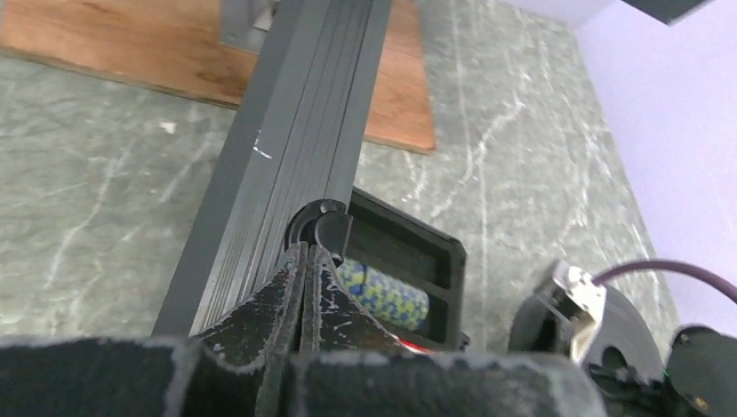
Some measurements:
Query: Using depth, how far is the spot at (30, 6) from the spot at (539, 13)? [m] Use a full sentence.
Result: The distance from the spot at (30, 6) to the spot at (539, 13) is 0.801 m.
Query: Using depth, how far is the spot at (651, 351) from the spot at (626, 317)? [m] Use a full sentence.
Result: The distance from the spot at (651, 351) to the spot at (626, 317) is 0.054 m.
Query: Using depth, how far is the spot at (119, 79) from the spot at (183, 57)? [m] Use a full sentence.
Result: The distance from the spot at (119, 79) to the spot at (183, 57) is 0.061 m.
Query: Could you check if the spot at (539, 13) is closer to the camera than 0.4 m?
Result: nope
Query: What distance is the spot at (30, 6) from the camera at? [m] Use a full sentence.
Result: The camera sees the spot at (30, 6) at a depth of 0.360 m.
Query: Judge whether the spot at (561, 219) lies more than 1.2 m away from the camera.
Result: nope
